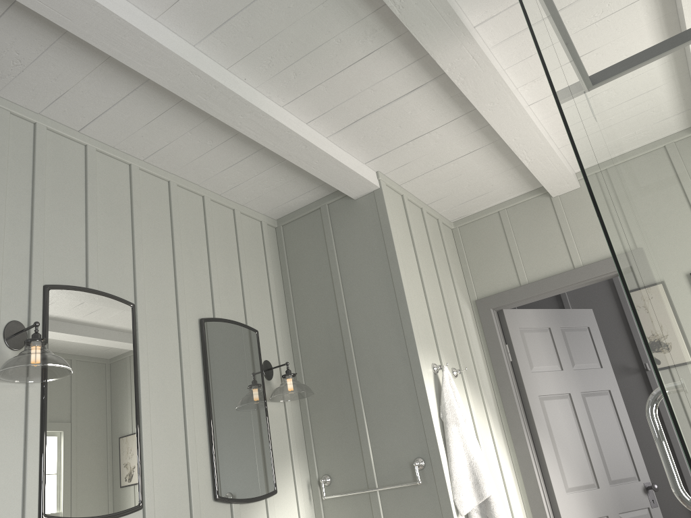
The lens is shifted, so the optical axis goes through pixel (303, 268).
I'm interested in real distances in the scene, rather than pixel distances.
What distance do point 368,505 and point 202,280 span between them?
1391mm

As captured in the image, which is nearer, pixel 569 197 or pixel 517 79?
pixel 517 79

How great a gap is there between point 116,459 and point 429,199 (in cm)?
243

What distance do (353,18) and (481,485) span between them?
211 cm

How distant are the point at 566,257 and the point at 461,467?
1567mm

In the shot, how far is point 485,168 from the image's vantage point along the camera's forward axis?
3.49 m

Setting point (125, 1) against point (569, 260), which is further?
point (569, 260)

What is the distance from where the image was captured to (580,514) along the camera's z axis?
3442 mm

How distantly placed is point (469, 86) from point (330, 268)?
1263mm

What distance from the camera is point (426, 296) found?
331 cm

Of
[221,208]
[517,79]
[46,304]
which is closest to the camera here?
[46,304]

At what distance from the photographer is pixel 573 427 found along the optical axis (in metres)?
3.68

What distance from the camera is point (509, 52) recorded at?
2564mm

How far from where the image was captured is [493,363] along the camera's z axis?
3.74 m

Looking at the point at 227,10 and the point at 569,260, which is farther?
the point at 569,260

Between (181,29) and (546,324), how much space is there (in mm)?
2975

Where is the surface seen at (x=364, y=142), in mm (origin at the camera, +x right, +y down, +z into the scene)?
(314, -645, 3060)

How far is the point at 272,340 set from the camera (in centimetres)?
331

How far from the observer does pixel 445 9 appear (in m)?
2.15

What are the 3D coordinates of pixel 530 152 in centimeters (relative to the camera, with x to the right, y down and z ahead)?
(121, -62, 319)

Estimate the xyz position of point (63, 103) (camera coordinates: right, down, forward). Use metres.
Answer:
(-0.99, -0.68, 2.47)

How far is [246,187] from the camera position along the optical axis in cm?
330

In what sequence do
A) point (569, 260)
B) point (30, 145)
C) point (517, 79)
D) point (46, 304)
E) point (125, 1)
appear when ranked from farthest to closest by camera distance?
point (569, 260), point (517, 79), point (30, 145), point (46, 304), point (125, 1)
